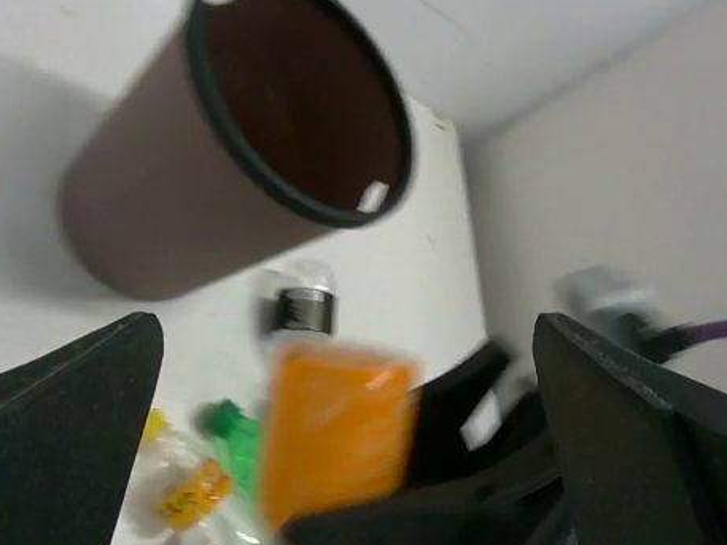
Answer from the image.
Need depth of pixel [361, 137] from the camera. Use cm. 49.6 centimeters
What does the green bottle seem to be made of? Plastic, by the look of it
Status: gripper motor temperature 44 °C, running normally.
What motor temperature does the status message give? 44 °C
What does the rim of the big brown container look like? It has a dark green or black band running around it.
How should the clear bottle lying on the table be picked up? Gently, without squeezing hard
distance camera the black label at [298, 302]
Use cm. 60.4 centimeters
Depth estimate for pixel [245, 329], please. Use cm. 60.9 centimeters
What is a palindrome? It is a word or phrase that reads the same forwards and backwards, such as "level".
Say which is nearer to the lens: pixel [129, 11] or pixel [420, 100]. pixel [129, 11]
